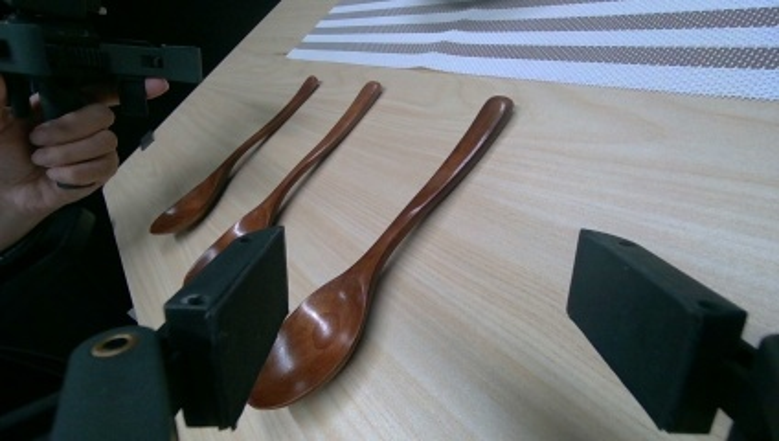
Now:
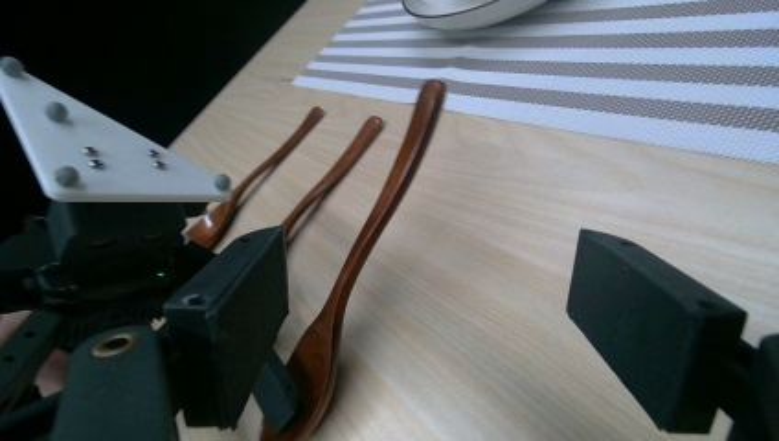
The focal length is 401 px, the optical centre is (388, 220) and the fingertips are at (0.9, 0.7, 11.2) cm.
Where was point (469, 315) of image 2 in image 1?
[475, 275]
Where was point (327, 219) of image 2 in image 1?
[323, 186]
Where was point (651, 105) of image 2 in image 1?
[664, 53]
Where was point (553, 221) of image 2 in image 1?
[566, 175]
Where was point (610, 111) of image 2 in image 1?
[623, 62]
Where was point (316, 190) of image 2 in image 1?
[310, 157]
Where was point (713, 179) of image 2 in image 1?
[740, 123]
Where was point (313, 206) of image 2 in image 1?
[306, 174]
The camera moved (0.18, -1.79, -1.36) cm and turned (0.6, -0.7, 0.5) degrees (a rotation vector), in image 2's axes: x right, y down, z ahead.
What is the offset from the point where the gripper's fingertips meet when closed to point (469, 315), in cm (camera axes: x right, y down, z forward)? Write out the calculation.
In image 1: (475, 275)
Lens distortion: small
With the camera's turn undone = (475, 275) rotated by (-0.6, 0.7, -0.5) degrees = (481, 279)
Disparity in y = 279 − 315 = -36 px
Pixels from centre = 279 − 220 = 59 px
Depth = (focal length × move down − pixels from centre × move ahead) / disparity = (401 × (-1.79) − 59 × (-1.36)) / (-36) = (-717.79 − (-80.24)) / (-36) = -637.55 / (-36) = 17.7 cm
Right of the camera = (x − centre x) × depth / focal length = (469 − 388) × 17.7 / 401 = 3.6 cm
Down from the camera = (y − centre y) × depth / focal length = (315 − 220) × 17.7 / 401 = 4.2 cm
Offset = (right, down, depth) − fingertips = (3.6, 4.2, 17.7) − (0.9, 0.7, 11.2) = (2.7, 3.5, 6.5) cm
Between the fingers? no
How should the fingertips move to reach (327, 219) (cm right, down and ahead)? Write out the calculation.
In image 1: (323, 186)
Lens distortion: small
With the camera's turn undone = (323, 186) rotated by (-0.6, 0.7, -0.5) degrees = (328, 191)
Disparity in y = 191 − 219 = -28 px
Pixels from centre = 191 − 220 = -29 px
Depth = (focal length × move down − pixels from centre × move ahead) / disparity = (401 × (-1.79) − (-29) × (-1.36)) / (-28) = (-717.79 − 39.44) / (-28) = -757.23 / (-28) = 27.0 cm
Right of the camera = (x − centre x) × depth / focal length = (327 − 388) × 27.0 / 401 = -4.1 cm
Down from the camera = (y − centre y) × depth / focal length = (219 − 220) × 27.0 / 401 = -0.1 cm
Offset = (right, down, depth) − fingertips = (-4.1, -0.1, 27.0) − (0.9, 0.7, 11.2) = (-5.0, -0.8, 15.8) cm
Between the fingers? no
